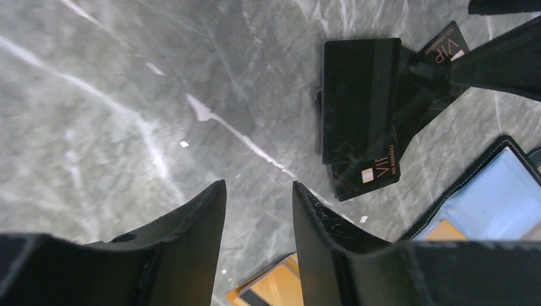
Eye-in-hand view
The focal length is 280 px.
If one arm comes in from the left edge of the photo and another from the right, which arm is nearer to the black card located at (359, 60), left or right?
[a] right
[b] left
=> a
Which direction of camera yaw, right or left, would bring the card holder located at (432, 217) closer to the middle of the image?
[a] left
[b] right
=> b
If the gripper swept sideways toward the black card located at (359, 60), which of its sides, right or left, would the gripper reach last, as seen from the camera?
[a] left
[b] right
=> b
